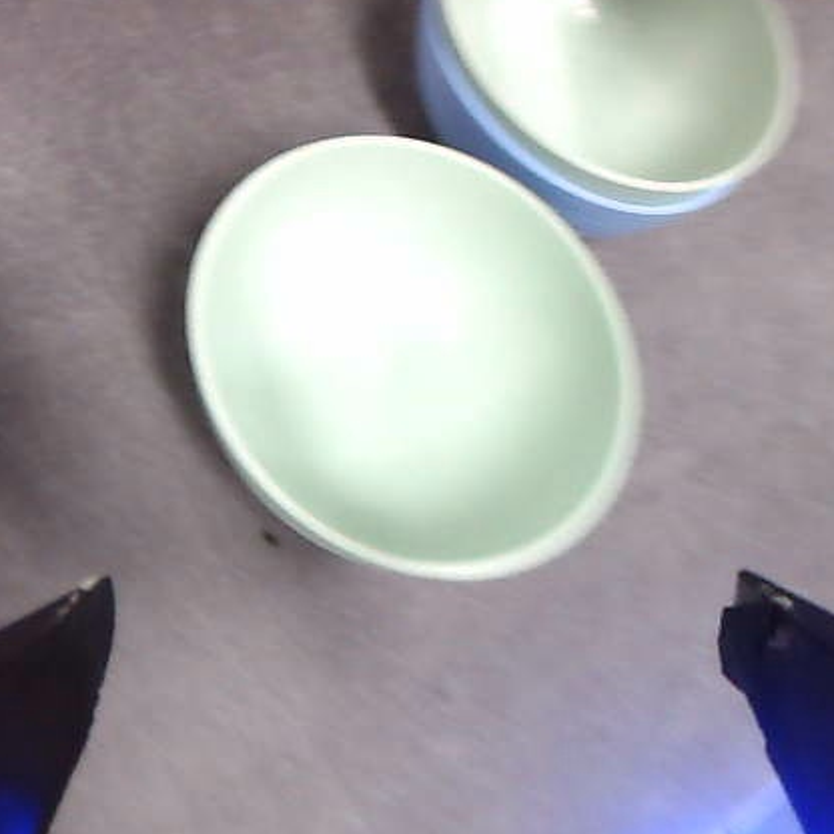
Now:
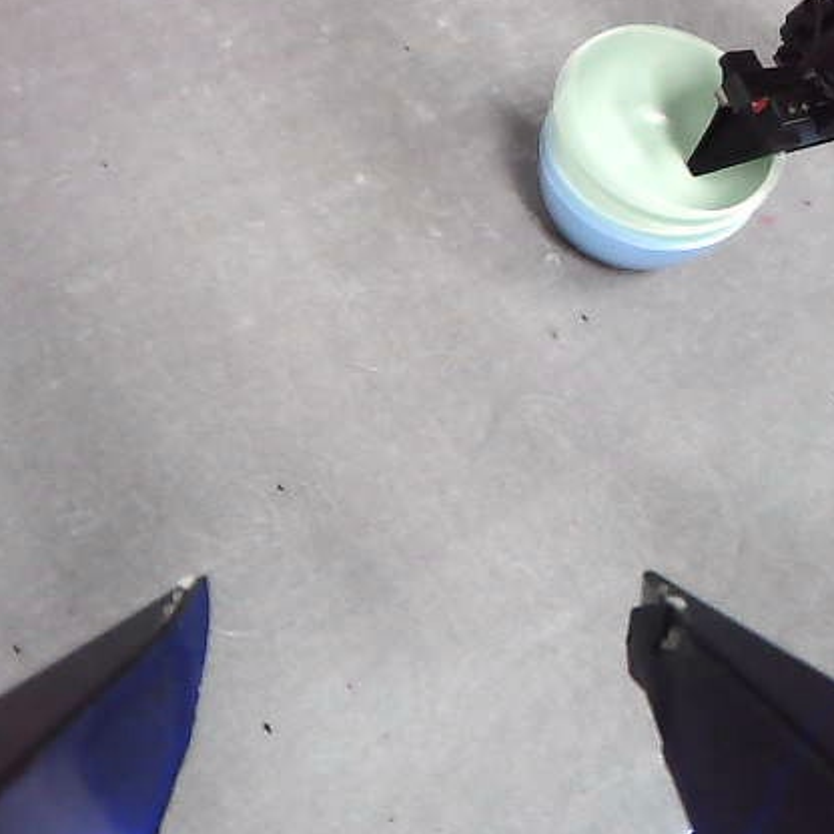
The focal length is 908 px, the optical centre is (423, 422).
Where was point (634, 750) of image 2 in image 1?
hidden
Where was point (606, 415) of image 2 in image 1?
[730, 218]
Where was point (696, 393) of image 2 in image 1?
[831, 218]
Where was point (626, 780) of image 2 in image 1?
hidden
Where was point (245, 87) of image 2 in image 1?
out of view
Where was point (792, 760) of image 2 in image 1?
on the gripper
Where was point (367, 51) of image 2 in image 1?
out of view
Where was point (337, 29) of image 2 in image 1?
out of view
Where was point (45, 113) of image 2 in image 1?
out of view
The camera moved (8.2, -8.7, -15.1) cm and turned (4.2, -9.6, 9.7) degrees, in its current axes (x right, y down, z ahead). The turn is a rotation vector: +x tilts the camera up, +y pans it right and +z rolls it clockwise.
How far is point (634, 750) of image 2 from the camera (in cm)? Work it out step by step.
Same point in image 1: hidden, so can't triangulate
Depth: about 46.0 cm
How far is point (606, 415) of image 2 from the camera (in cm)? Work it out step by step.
Same point in image 1: (730, 218)
Lens distortion: small
Without the rotation = (730, 218) rotated by (-4.2, 9.6, -9.7) degrees = (867, 210)
Disparity in x = 867 - 606 = 261 px
Pixels from centre = 867 - 423 = 444 px
Depth = (focal length * move right - pixels from centre * move ahead) / disparity = (908 * 8.2 - 444 * (-15.1)) / 261 = (7445.6 - (-6704.4)) / 261 = 14150 / 261 = 54.2 cm
